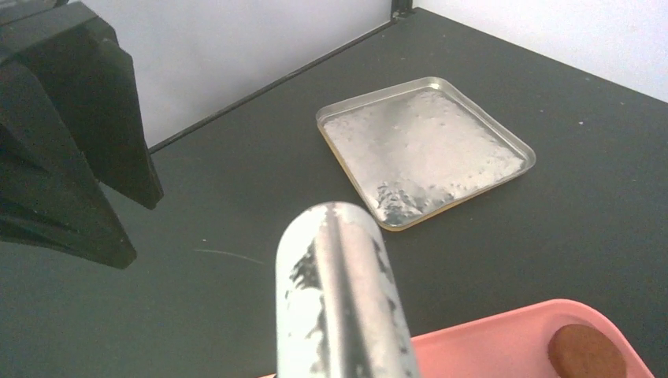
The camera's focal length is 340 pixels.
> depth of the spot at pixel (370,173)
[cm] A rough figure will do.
36
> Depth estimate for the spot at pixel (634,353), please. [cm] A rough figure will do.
24
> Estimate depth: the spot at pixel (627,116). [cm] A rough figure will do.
40
